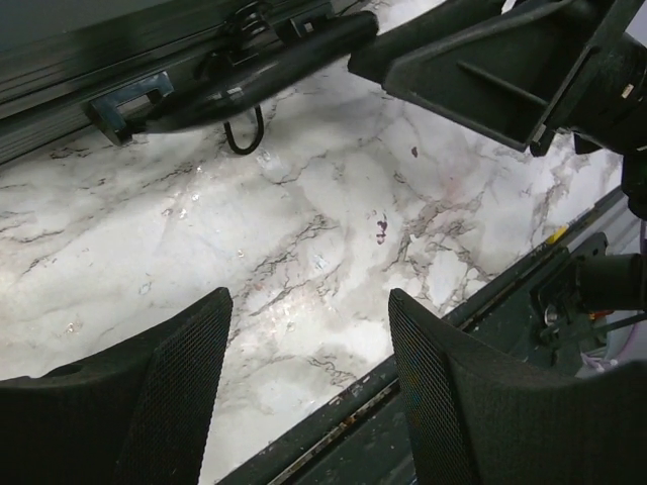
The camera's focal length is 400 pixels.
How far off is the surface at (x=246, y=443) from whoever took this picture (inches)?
9.0 inches
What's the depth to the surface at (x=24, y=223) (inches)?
7.2 inches
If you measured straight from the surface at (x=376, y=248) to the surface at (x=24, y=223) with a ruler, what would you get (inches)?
8.5 inches
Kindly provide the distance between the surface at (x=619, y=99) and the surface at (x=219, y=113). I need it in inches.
8.7 inches
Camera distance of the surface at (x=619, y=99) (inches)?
8.7 inches
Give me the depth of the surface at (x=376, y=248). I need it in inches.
12.0 inches
